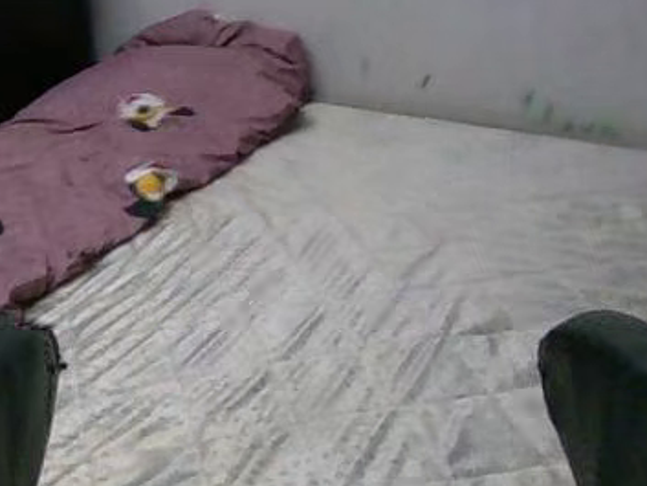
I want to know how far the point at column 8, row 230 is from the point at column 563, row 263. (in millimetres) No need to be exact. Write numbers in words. Seven hundred twenty-one millimetres.
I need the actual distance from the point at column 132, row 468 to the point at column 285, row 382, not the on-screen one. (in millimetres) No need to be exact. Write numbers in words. One hundred seventy-three millimetres.
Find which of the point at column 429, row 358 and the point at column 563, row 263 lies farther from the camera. The point at column 563, row 263.
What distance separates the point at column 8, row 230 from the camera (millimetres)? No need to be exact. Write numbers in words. Nine hundred ninety millimetres.
